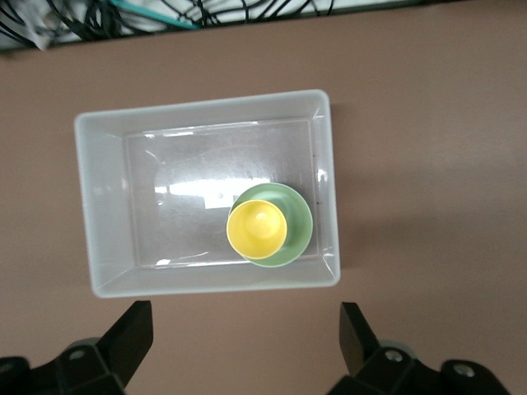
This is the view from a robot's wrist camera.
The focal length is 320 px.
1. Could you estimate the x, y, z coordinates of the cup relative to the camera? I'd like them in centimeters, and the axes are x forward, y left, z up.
42.3, 1.3, -3.7
